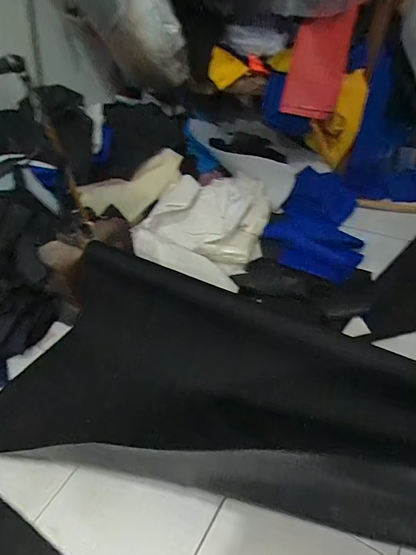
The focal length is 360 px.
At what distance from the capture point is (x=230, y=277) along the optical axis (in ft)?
4.99

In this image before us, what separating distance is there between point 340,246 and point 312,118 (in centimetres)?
60.0

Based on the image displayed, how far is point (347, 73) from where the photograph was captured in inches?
49.45

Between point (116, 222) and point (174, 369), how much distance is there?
0.64m

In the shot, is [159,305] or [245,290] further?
[245,290]

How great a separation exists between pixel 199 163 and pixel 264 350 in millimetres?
1154

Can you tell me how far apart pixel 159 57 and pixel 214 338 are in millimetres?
1219

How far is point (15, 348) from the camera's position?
1350mm

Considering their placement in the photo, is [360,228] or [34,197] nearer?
[34,197]

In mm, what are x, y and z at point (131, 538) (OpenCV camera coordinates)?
(-190, 648, 900)

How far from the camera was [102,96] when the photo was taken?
2121mm

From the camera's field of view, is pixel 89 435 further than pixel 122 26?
No

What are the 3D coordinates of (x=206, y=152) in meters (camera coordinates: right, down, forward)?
(-0.008, -0.645, 1.864)

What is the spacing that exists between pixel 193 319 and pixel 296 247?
63.7cm

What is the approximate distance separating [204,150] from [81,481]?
5.000ft

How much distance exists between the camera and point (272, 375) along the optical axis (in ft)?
4.32

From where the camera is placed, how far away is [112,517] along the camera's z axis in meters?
0.94

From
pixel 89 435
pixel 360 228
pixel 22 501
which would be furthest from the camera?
pixel 360 228

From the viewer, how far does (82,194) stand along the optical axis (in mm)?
1442

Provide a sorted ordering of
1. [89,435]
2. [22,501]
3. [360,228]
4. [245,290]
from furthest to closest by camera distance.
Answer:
[360,228] → [245,290] → [89,435] → [22,501]

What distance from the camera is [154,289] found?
1.33 metres

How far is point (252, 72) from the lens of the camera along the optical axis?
1630mm

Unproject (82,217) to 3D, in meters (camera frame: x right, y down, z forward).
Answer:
(-0.499, -0.237, 1.444)
